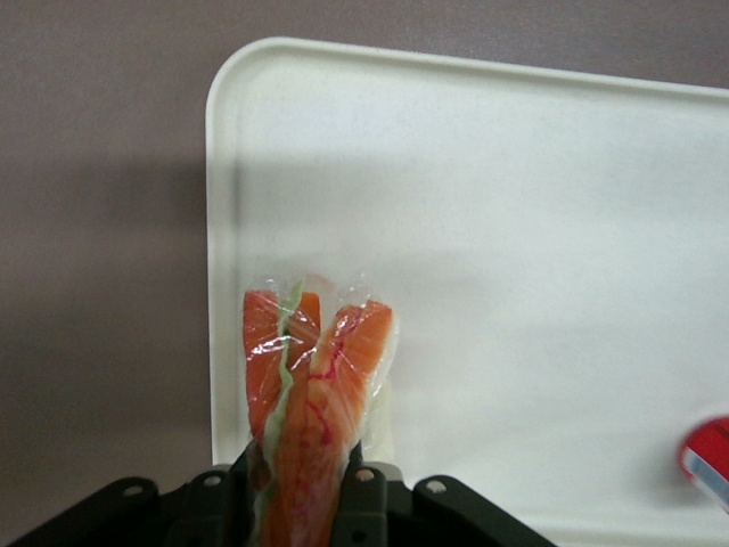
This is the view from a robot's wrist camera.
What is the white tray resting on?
A brownish-grey surface
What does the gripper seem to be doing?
Picking up or placing a clear-wrapped food item at the tray
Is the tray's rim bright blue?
No, the rim is off-white.
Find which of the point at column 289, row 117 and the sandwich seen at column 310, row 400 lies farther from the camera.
In this photo, of the point at column 289, row 117 and the sandwich seen at column 310, row 400, the more distant one is the point at column 289, row 117.
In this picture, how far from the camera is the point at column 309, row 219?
Along the camera's viewing axis, the point at column 309, row 219 is 0.213m out.
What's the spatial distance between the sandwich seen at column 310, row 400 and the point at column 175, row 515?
The vector from the sandwich seen at column 310, row 400 to the point at column 175, row 515 has a length of 0.045m.
